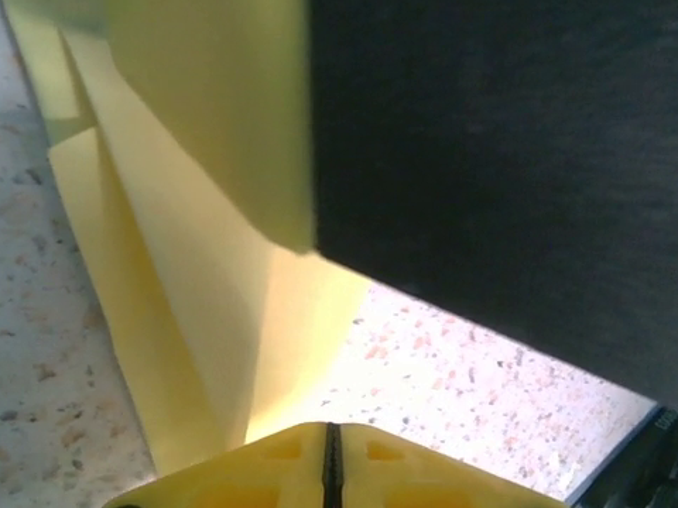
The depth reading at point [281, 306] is 0.102 meters.
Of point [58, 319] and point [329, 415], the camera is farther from point [329, 415].
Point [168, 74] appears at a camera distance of 0.050 meters.
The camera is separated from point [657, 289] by 0.036 meters.
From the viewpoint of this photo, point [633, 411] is 0.290 meters away.
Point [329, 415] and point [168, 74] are 0.090 meters apart.
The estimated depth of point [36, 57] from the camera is 0.064 meters.
